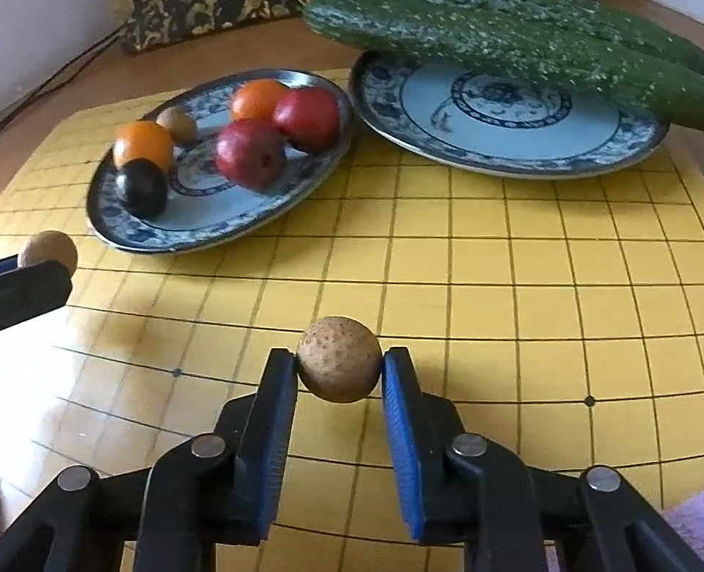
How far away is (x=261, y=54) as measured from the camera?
1.040ft

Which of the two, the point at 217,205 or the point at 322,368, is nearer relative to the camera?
the point at 322,368

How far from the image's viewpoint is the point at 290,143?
199 mm

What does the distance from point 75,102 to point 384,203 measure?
13.86 inches

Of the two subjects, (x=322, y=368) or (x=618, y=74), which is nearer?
(x=322, y=368)

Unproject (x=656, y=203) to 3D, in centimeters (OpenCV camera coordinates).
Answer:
(13.7, -3.4, 16.5)

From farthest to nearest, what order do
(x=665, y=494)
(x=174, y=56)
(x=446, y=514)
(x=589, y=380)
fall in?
(x=174, y=56)
(x=589, y=380)
(x=665, y=494)
(x=446, y=514)

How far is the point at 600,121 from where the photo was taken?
0.632 feet

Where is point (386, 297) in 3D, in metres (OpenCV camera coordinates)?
(0.012, 0.004, 0.161)

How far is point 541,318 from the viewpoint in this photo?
145 millimetres

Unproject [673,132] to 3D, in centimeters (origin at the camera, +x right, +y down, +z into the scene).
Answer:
(18.2, -8.1, 19.1)

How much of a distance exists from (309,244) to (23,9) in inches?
20.44

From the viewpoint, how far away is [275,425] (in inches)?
3.55

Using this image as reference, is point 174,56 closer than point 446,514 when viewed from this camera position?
No

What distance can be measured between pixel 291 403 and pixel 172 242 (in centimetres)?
10.9

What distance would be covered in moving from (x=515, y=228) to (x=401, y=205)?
49mm

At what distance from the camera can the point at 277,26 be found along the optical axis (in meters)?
0.36

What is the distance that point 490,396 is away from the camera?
0.13 m

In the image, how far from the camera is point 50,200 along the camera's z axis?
0.794 feet

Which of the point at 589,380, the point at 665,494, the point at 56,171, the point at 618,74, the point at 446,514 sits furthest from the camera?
the point at 56,171

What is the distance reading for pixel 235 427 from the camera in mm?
89

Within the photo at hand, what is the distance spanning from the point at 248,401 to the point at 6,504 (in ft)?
0.44

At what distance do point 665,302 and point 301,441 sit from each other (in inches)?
5.47
